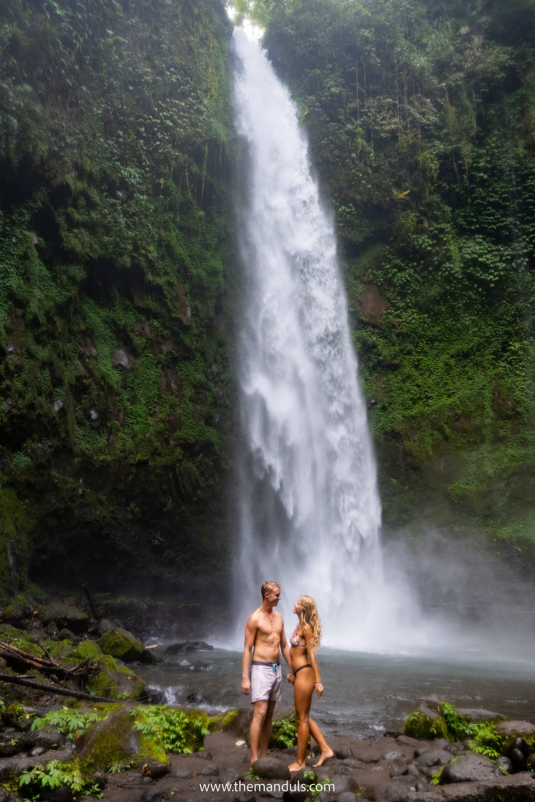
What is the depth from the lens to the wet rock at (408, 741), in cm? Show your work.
Edge pixels: (396, 738), (420, 745)
Physical size across the line of sight ≈ 22.6 cm
Size in pixels = √((420 − 396)² + (745 − 738)²) = 25 px
Focal length ≈ 520 px
Distance from the camera = focal length × physical size ÷ size in pixels = 520 × 22.6 ÷ 25 = 470.1 cm
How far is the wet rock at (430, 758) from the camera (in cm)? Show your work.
Edge pixels: (414, 760), (453, 756)
Physical size across the line of sight ≈ 29.0 cm
Size in pixels = √((453 − 414)² + (760 − 756)²) = 39 px
Distance from the camera = focal length × physical size ÷ size in pixels = 520 × 29.0 ÷ 39 = 386.7 cm
